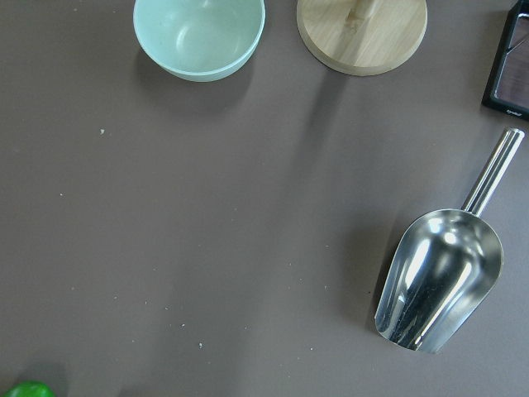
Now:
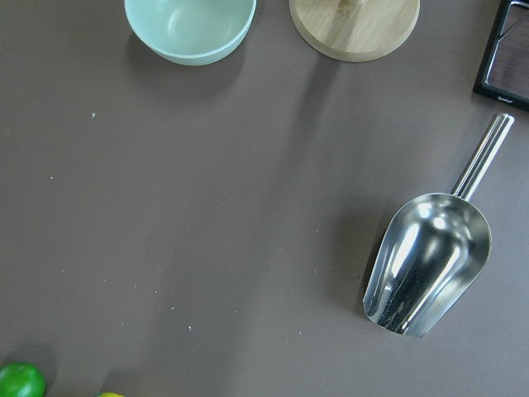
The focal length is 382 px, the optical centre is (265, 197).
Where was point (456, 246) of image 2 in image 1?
[468, 262]
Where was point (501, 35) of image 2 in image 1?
[509, 48]
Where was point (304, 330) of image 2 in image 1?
[316, 346]
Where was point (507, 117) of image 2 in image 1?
[518, 132]
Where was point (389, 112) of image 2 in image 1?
[398, 125]
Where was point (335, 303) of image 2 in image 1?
[346, 319]
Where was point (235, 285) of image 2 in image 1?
[246, 301]
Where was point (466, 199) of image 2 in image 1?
[477, 215]
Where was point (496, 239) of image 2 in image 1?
[507, 253]
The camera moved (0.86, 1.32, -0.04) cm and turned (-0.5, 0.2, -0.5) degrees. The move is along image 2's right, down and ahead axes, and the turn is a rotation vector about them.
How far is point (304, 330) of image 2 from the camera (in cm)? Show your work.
Match in image 1: (316, 346)
Lens distortion: small
Without the rotation = (316, 346) rotated by (0.5, -0.2, 0.5) degrees = (313, 343)
Parallax in y = 343 − 330 = 13 px
Pixels from centre = 343 − 197 = 146 px
Depth = (focal length × move down − pixels from centre × move ahead) ÷ parallax = (382 × 1.32 − 146 × (-0.04)) ÷ 13 = (504.24 − (-5.84)) ÷ 13 = 510.08 ÷ 13 = 39.2 cm
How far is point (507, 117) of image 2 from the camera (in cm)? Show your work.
Match in image 1: (518, 132)
Lens distortion: small
Without the rotation = (518, 132) rotated by (0.5, -0.2, 0.5) degrees = (517, 131)
Parallax in y = 131 − 117 = 14 px
Pixels from centre = 131 − 197 = -66 px
Depth = (focal length × move down − pixels from centre × move ahead) ÷ parallax = (382 × 1.32 − (-66) × (-0.04)) ÷ 14 = (504.24 − 2.64) ÷ 14 = 501.6 ÷ 14 = 35.8 cm
